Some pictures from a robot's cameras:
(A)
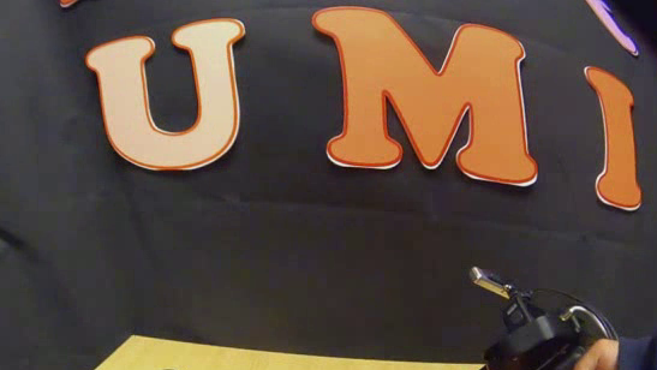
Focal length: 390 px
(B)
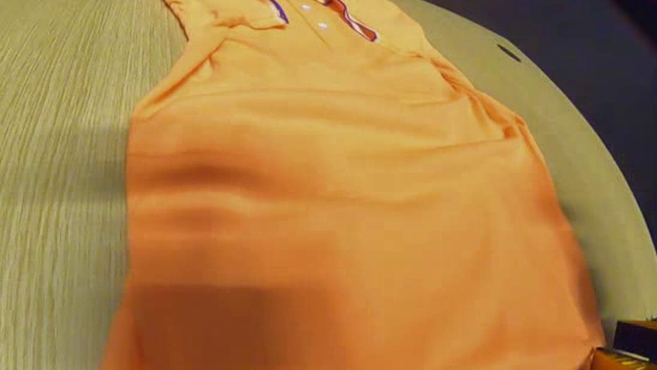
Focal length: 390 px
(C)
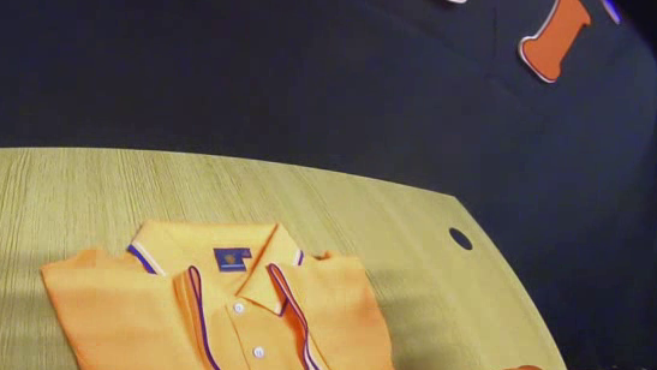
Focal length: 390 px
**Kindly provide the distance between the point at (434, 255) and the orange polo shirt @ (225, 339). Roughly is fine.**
approx. 16 in

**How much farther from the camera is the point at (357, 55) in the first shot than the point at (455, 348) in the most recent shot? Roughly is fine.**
8 in

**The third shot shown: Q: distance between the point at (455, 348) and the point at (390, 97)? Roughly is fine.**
approx. 15 in

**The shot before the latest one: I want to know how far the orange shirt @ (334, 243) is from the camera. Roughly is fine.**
approx. 8 in

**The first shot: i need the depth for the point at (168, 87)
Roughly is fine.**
approx. 25 in

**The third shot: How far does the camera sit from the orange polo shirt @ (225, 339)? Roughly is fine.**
approx. 11 in

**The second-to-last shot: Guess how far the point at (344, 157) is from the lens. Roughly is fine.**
approx. 9 in

